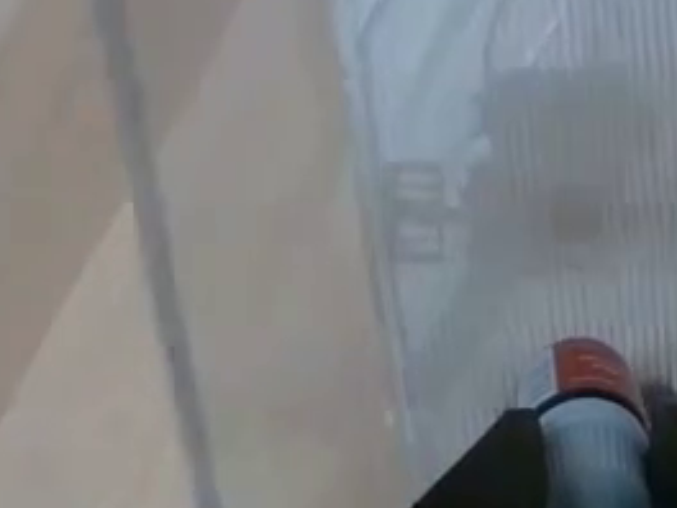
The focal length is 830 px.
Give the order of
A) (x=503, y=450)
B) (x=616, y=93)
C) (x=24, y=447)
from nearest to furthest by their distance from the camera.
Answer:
(x=503, y=450), (x=616, y=93), (x=24, y=447)

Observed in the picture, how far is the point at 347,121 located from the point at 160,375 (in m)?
0.097

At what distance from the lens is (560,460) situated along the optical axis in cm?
9.8

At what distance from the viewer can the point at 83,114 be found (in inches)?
10.27

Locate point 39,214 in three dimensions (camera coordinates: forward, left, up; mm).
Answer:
(268, 86, 11)

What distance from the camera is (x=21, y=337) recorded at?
0.276m

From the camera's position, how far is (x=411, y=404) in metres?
0.252

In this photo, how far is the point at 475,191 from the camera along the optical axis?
23.8cm

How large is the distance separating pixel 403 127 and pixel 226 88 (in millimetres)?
51

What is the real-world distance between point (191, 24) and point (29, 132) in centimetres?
5.8

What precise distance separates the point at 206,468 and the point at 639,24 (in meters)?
0.186

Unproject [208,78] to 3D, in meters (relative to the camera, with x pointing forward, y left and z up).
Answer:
(0.250, 0.035, 0.049)

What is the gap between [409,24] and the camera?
9.25 inches

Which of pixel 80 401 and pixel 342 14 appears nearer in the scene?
pixel 342 14

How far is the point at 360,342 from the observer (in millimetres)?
252

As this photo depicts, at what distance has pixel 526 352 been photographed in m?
0.241

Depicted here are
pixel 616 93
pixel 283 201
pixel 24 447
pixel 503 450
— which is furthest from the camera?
pixel 24 447

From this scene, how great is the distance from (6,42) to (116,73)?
0.106 feet

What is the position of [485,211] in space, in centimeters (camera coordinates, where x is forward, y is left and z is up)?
(23.8, -4.3, 1.2)

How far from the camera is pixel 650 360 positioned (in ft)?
0.768

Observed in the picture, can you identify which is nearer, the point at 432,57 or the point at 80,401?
the point at 432,57

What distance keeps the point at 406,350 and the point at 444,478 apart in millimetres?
170

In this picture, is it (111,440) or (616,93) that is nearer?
(616,93)
